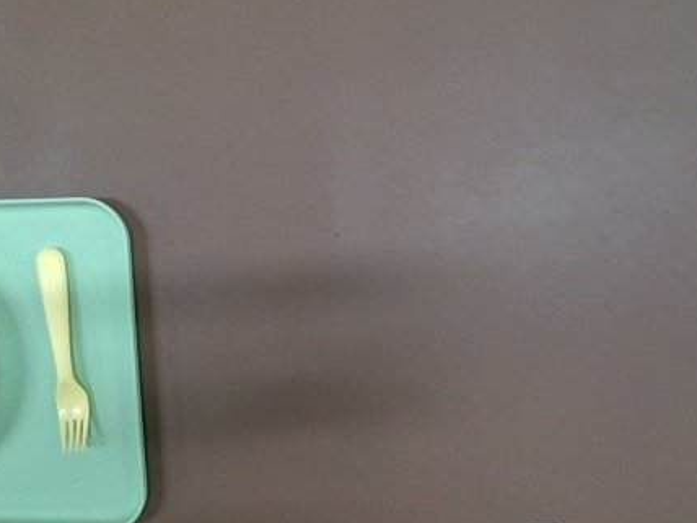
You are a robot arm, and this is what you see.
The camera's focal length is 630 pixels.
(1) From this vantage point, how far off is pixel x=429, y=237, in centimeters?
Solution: 46.8 cm
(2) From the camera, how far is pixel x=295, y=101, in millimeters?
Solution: 477 mm
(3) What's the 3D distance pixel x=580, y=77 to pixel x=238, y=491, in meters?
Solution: 0.406 m
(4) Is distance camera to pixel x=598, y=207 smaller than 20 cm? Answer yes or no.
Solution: no
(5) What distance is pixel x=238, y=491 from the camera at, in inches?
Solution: 19.4 in
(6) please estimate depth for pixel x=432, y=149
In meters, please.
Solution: 0.466 m
